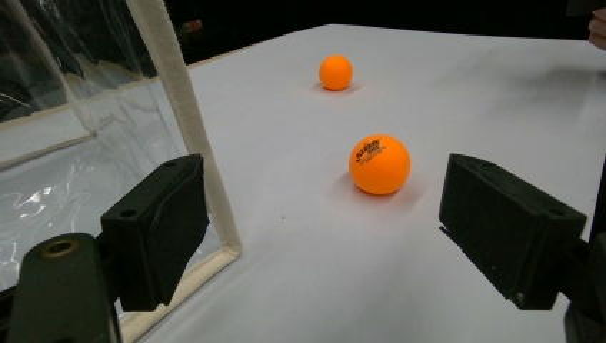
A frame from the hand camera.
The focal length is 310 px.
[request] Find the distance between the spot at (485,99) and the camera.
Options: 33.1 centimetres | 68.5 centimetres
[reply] 33.1 centimetres
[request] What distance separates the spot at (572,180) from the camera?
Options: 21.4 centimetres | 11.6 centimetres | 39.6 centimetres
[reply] 21.4 centimetres
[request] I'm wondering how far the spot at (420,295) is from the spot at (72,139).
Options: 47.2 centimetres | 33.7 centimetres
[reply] 33.7 centimetres
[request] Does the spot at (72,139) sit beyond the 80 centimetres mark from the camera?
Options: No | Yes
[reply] No
